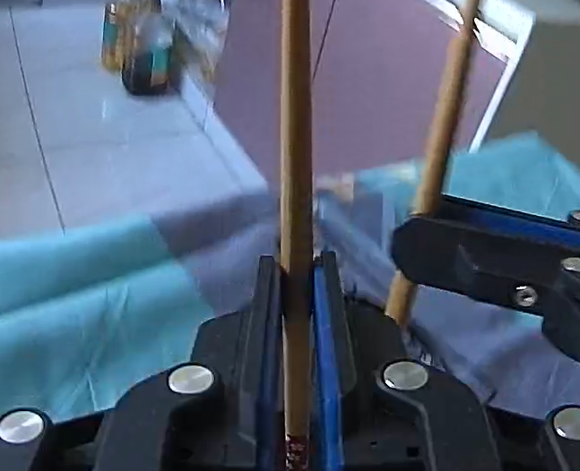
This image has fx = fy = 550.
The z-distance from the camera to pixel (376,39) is 90.7 cm.
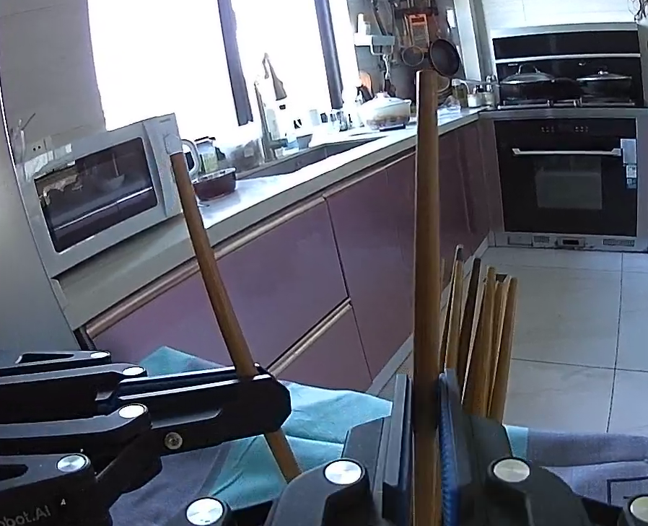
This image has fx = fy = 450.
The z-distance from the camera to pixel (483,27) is 243.3 cm.
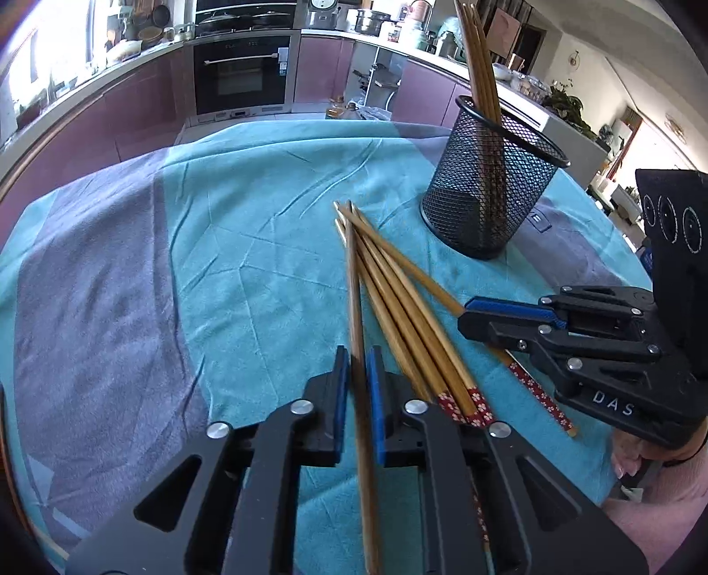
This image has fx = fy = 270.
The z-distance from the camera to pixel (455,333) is 14.2 cm.
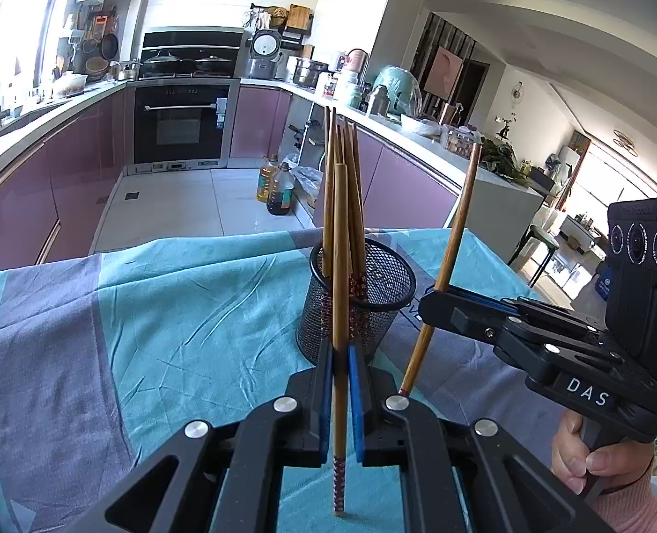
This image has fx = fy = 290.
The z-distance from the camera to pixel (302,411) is 7.6 cm.
